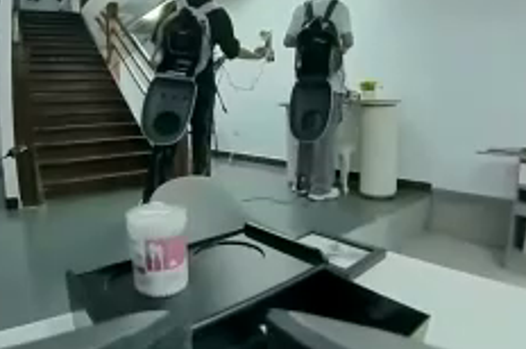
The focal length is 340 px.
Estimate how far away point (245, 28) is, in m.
4.326
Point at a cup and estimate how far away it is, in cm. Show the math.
Pixel: (157, 248)
Edges: (130, 249), (187, 249)
Span in pixels = 187 − 130 = 57 px
Physical span ≈ 5.2 cm
Depth = focal length × physical span ÷ span in pixels = 340 × 5.2 ÷ 57 = 31.0 cm
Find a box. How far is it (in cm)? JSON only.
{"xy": [277, 298], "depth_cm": 31.3}
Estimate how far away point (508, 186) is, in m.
2.065
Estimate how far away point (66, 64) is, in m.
4.551
